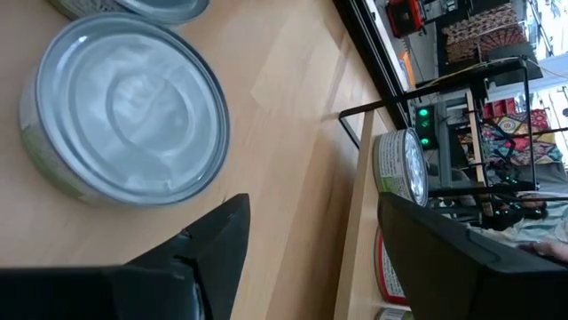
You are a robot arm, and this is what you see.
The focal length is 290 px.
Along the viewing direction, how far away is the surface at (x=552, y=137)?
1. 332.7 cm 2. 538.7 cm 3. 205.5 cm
1.

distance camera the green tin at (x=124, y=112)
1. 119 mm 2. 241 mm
1.

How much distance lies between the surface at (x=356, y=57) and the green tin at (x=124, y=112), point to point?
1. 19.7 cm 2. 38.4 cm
2.

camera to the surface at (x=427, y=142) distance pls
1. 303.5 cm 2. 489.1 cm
1.

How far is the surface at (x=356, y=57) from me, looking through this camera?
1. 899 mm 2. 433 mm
2.

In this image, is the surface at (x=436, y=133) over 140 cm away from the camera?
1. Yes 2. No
1.

